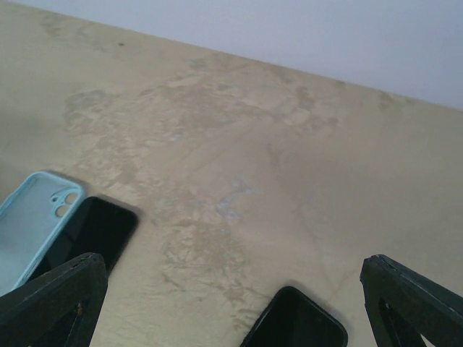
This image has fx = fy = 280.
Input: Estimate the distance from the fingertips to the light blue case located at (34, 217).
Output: 316 millimetres
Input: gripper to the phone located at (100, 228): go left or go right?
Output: left
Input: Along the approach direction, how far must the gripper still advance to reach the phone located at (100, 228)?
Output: 176 millimetres
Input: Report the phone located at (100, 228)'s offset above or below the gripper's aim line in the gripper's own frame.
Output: down: 118 millimetres
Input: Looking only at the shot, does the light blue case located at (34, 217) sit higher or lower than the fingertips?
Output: higher
